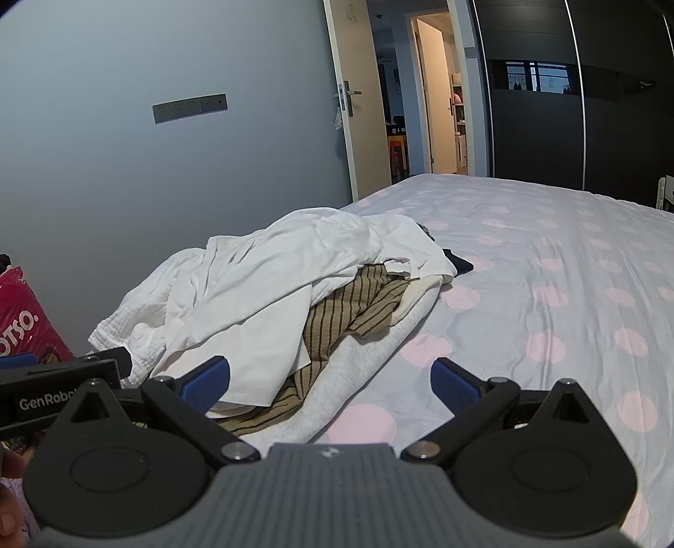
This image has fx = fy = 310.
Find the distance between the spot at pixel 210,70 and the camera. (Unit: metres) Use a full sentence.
From the viewpoint of this photo, the spot at pixel 210,70 is 1.451 metres away.

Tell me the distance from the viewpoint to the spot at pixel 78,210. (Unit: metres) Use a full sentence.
The spot at pixel 78,210 sits 1.121 metres from the camera.

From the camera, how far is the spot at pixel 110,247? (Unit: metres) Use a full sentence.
The spot at pixel 110,247 lies at roughly 1.309 metres from the camera.

